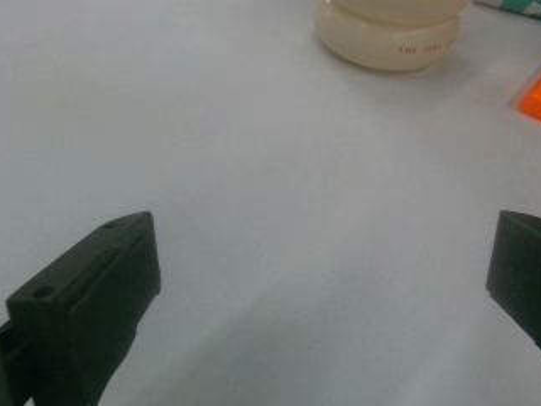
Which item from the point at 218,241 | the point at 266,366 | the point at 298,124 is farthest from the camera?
the point at 298,124

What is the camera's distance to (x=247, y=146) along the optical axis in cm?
19.8

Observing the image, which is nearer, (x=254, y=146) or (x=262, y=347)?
(x=262, y=347)

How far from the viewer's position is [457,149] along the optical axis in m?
0.202

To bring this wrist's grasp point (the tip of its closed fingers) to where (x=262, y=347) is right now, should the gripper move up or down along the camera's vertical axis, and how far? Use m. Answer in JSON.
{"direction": "down", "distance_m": 0.044}

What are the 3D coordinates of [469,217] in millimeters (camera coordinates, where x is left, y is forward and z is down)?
(-96, 172, 7)

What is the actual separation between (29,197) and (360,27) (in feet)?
0.679

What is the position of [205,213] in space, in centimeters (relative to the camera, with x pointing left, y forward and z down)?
(2.9, 16.9, 0.5)

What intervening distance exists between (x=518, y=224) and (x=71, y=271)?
9.1 cm

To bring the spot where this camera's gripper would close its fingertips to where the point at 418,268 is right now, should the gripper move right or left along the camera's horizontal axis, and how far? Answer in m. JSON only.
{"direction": "right", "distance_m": 0.048}

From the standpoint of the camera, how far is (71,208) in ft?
0.552

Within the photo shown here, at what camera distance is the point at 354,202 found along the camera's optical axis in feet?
0.575

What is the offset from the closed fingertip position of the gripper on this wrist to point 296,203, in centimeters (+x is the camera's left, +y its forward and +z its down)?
(0.2, 6.1, -0.7)

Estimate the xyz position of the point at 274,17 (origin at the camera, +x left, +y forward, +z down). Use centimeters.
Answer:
(-0.4, 29.4, -14.9)

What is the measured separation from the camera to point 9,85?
0.224 metres

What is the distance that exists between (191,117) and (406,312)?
5.95 inches

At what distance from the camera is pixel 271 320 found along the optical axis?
13.8cm

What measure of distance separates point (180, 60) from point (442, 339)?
224mm

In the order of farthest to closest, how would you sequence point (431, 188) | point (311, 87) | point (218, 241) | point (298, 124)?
point (311, 87)
point (298, 124)
point (431, 188)
point (218, 241)

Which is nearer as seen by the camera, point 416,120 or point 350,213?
point 350,213

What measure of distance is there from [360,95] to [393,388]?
0.171 meters

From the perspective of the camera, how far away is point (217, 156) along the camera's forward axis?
192mm

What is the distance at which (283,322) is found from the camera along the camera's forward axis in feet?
0.452

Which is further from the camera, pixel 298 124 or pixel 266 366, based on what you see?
pixel 298 124

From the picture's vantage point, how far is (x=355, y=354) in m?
0.131

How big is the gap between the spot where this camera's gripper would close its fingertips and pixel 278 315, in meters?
0.046

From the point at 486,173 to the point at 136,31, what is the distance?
0.253 meters
